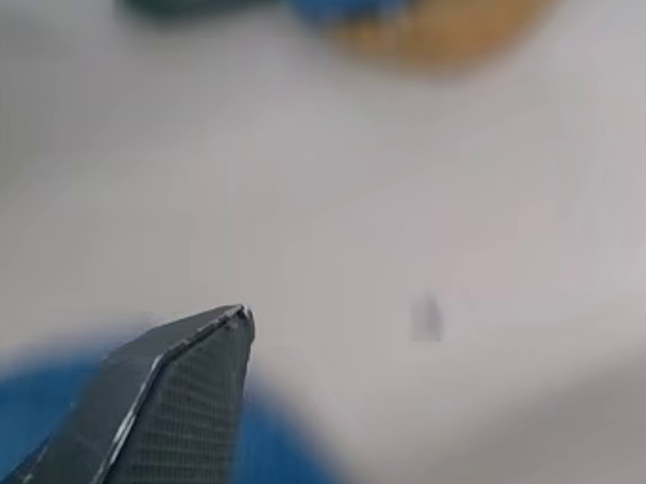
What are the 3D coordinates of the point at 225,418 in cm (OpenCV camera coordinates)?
(-1.2, 2.2, 9.4)

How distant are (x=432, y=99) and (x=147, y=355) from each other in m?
0.175

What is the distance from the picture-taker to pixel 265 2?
28.1 cm

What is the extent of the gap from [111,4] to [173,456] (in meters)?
0.253

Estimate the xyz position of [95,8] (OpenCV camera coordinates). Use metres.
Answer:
(-0.083, -0.087, 0.294)

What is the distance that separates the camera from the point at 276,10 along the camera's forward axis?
277 mm

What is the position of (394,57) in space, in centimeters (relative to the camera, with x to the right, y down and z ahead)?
(2.4, -6.2, 25.1)

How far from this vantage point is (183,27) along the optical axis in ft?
0.921

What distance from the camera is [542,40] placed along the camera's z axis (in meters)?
0.248

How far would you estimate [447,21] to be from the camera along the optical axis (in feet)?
0.816

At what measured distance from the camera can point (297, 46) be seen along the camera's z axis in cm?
26.4

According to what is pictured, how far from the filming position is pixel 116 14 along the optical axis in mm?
290

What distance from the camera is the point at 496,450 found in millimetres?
160

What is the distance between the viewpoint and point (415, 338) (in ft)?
0.606
